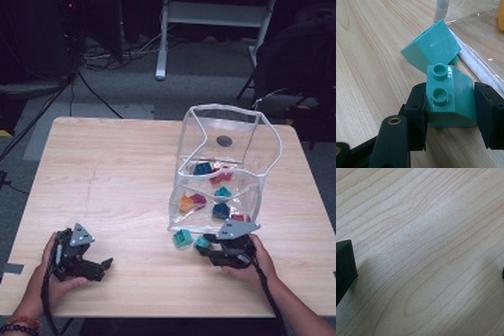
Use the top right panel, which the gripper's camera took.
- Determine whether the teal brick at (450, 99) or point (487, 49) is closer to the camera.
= teal brick at (450, 99)
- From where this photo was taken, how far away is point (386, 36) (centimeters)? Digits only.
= 15.6
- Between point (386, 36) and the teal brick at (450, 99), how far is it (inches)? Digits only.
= 4.3
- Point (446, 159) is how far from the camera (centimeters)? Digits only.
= 9.3
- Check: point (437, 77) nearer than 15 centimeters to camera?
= Yes.
